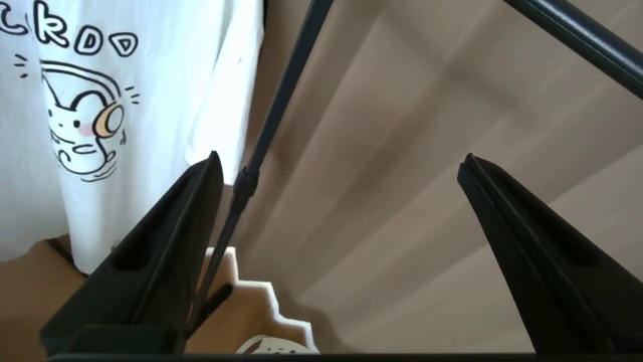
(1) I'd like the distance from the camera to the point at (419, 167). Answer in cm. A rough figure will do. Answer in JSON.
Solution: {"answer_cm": 61}
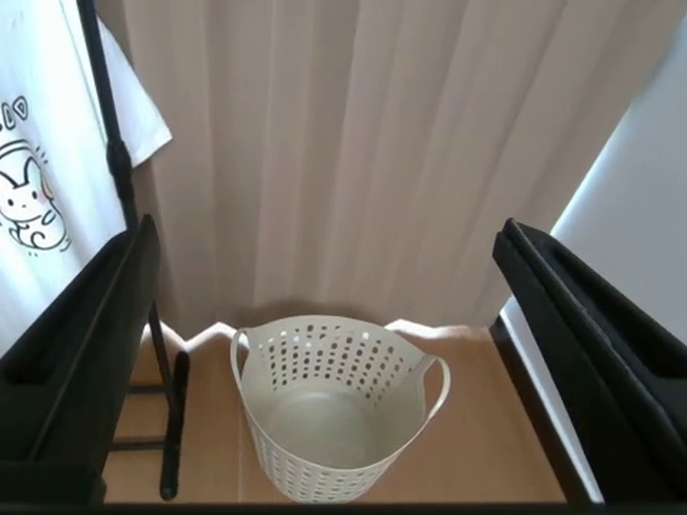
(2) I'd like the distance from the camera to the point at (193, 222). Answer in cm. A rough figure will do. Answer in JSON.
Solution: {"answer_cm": 104}
